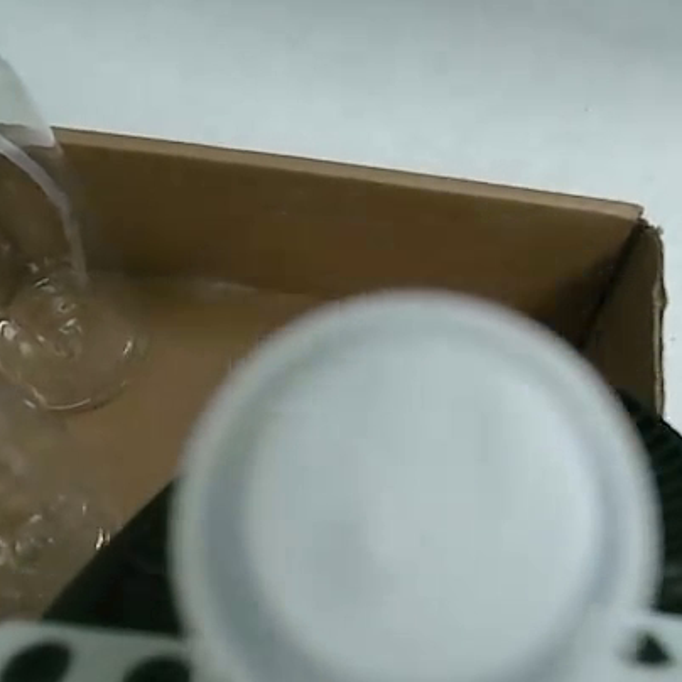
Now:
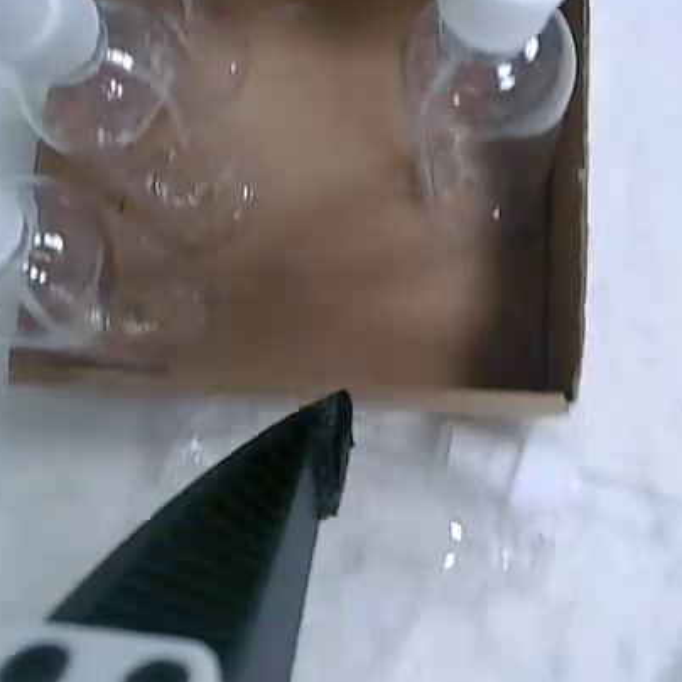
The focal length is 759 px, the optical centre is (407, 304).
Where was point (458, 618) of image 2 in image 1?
out of view
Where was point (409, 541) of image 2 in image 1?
out of view
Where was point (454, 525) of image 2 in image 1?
out of view
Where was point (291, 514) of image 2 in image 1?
on the gripper
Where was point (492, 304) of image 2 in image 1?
out of view
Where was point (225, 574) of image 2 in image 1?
on the gripper
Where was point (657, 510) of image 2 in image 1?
out of view
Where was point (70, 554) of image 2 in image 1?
out of view
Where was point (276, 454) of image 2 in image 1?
on the gripper
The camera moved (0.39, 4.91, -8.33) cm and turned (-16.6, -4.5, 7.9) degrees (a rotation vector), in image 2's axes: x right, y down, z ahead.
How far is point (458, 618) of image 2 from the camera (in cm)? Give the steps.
In image 1: out of view, so can't triangulate
Depth by eye ≈ 23.9 cm
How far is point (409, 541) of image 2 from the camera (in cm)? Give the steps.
In image 1: out of view, so can't triangulate
Depth by eye ≈ 24.4 cm
